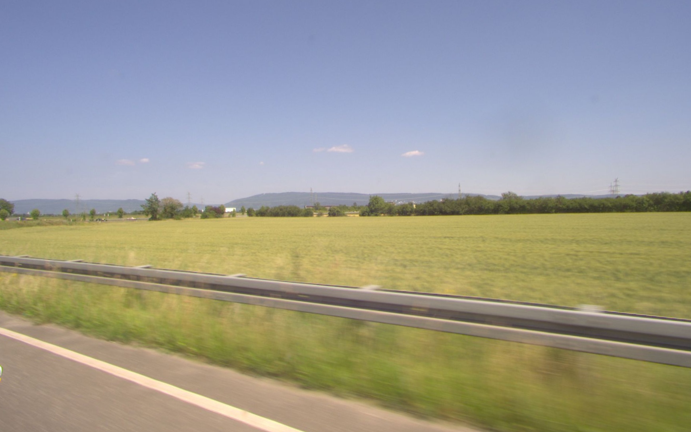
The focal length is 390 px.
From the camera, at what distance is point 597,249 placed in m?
21.6

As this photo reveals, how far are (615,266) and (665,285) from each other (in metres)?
4.32

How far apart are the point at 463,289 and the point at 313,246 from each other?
16.7 meters

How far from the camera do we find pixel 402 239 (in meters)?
31.7

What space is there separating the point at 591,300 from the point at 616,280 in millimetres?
5403

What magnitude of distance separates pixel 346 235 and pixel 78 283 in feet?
106

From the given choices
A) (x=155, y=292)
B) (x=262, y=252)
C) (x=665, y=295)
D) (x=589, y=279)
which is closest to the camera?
(x=155, y=292)

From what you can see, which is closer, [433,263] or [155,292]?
[155,292]

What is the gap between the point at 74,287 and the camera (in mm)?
5763

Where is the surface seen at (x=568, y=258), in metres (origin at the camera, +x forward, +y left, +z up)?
(18.55, -10.65, -1.93)

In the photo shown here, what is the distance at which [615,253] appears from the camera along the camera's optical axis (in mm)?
19970

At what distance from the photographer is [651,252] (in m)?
20.0

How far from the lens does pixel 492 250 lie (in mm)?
22581

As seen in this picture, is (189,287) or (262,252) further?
(262,252)

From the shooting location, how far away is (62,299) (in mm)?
5858

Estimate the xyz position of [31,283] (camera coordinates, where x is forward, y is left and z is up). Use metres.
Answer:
(6.68, 5.37, -1.11)

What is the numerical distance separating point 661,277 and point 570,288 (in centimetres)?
512

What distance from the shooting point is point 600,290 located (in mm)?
10399

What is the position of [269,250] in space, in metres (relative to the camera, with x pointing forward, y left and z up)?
(25.45, 4.93, -2.16)

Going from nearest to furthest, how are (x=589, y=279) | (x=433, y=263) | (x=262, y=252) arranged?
(x=589, y=279) → (x=433, y=263) → (x=262, y=252)

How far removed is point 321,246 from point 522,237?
1660 centimetres

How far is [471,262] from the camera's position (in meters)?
17.9

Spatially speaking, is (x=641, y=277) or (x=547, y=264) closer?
(x=641, y=277)
